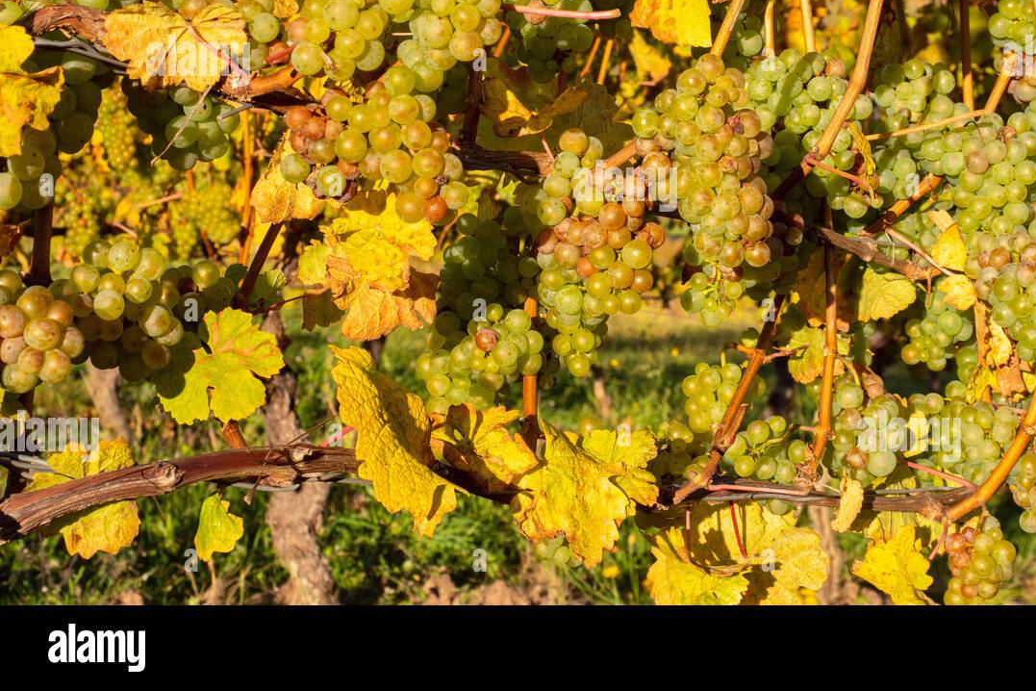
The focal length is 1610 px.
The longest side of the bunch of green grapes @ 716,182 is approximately 12.1 centimetres.
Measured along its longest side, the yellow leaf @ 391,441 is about 9.6 centimetres.
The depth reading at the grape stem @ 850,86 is 81.8 centimetres.
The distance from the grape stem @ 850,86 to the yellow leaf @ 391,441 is 29.1 centimetres.
